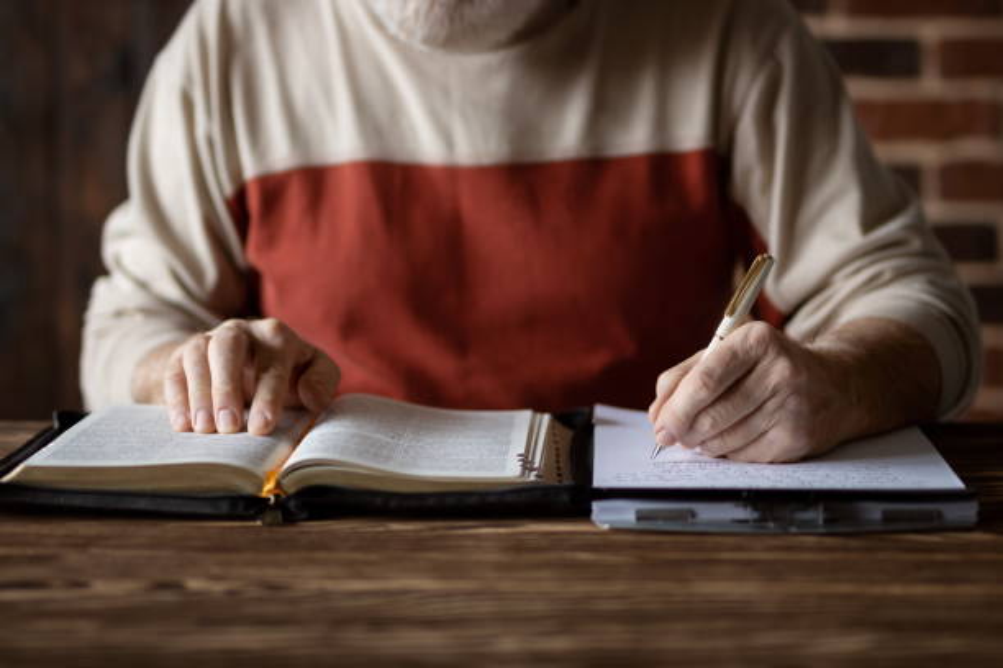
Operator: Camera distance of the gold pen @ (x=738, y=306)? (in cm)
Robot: It's roughly 95.2 cm from the lens.
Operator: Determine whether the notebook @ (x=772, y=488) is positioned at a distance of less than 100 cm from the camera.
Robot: Yep.
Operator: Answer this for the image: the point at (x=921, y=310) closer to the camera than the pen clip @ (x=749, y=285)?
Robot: Nope.
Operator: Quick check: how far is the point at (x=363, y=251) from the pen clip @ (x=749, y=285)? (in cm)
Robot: It comes to 39.5 cm.
